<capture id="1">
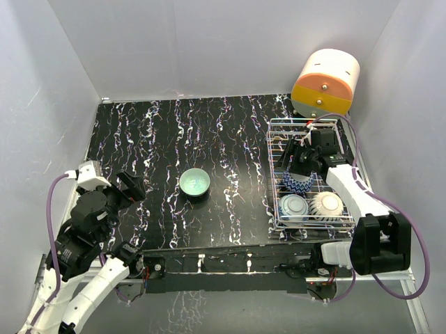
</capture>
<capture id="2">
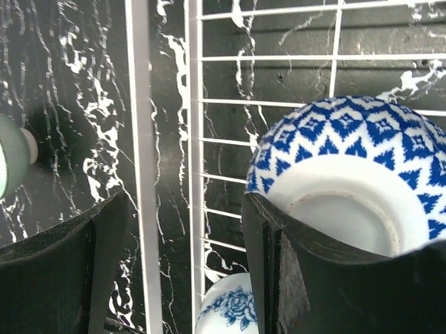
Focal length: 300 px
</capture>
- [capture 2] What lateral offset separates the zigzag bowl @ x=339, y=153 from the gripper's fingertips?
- 6.4 cm to the right
